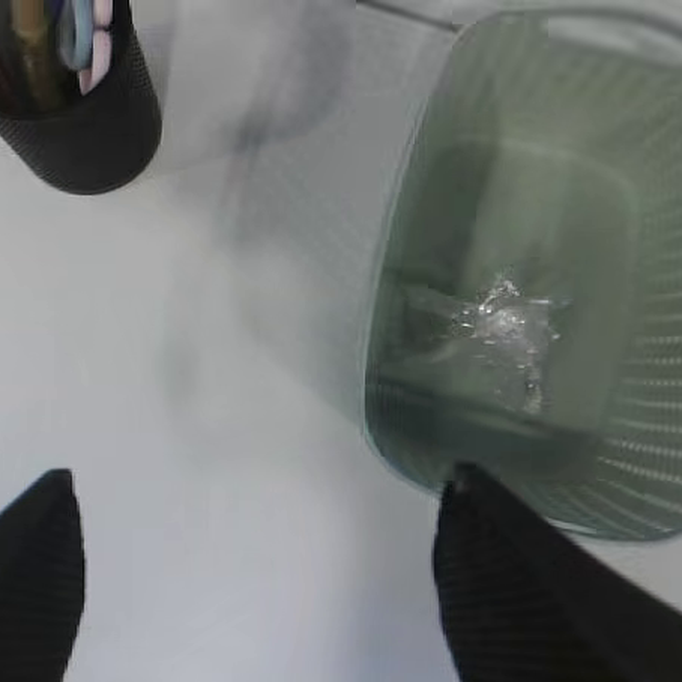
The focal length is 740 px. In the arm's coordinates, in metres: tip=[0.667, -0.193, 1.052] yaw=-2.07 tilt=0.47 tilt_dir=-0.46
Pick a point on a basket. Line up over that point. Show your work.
Basket: at (410, 376)
Going straight down, the gripper lands at: (256, 400)
Gap right in the picture ≈ 0.077 m
Gap up in the picture ≈ 0.013 m
Picture right, in the arm's axes = (cos(yaw), sin(yaw)) = (cos(-2.07), sin(-2.07)) = (-0.479, -0.878)
Picture up, in the arm's axes = (-sin(yaw), cos(yaw)) = (0.878, -0.479)
Move = gap right × picture right + gap up × picture up = 0.077 × (-0.479, -0.878) + 0.013 × (0.878, -0.479) = (-0.025, -0.074) m
Goal = tip + move = (0.667, -0.193) + (-0.025, -0.074) = (0.642, -0.267) m
Length of the move = √((-0.025)² + (-0.074)²) = 0.078 m
Already lined up (within 0.02 m)? 0.078 ≥ 0.02, so no
